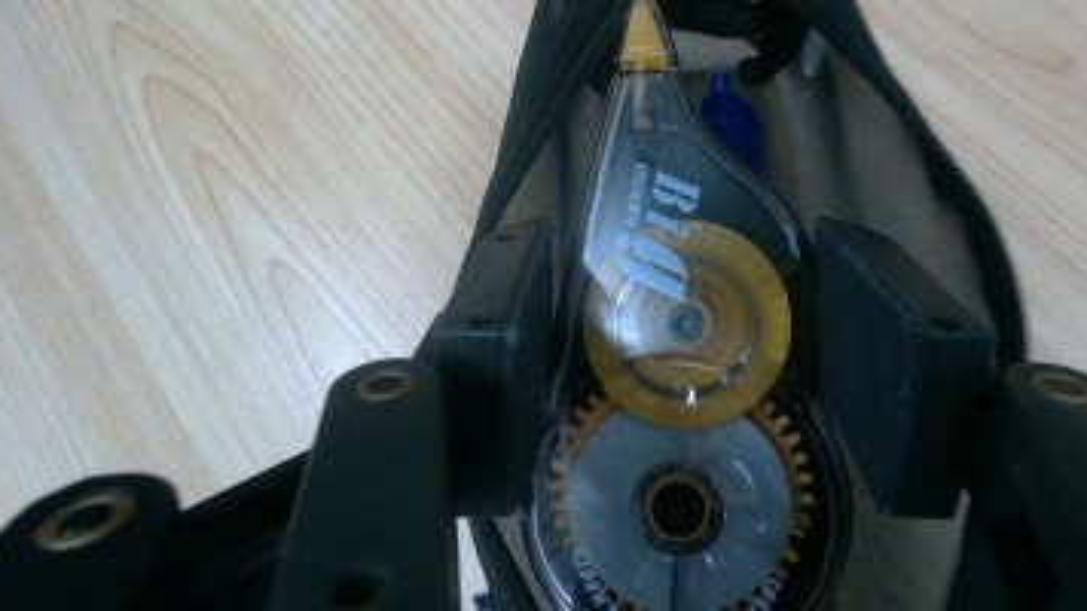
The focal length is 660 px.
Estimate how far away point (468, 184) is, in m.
0.21
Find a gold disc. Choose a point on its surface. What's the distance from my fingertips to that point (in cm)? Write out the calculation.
Where the fingertips would meet: pixel (667, 294), depth ≈ 11.2 cm
Gold disc: pixel (685, 352), depth ≈ 9.7 cm
Ahead = object depth - fingertip depth = 9.7 - 11.2 = -1.5 cm
Right of the fingertips ≈ 0.1 cm
Down from the fingertips ≈ 0.7 cm
Straight-line distance = sqrt(ahead^2 + right^2 + down^2) = sqrt((-1.5)^2 + 0.1^2 + 0.7^2) = 1.7 cm
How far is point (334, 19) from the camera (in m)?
0.23
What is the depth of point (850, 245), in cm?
9.1
